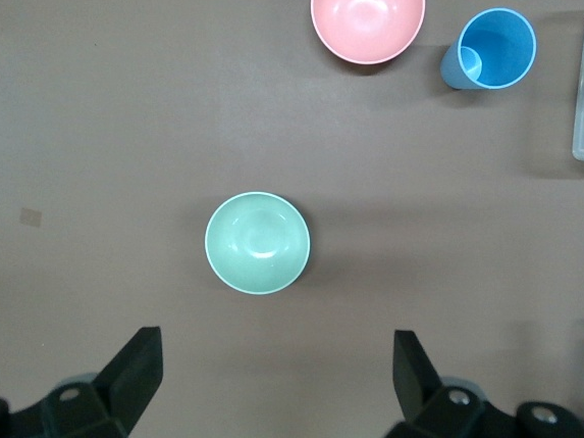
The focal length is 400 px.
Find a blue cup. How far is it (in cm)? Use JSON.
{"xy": [491, 55], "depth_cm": 49.3}
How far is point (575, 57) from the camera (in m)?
0.519
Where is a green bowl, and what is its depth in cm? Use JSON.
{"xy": [256, 234], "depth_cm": 55.8}
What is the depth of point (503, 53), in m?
0.468
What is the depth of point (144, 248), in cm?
56.8
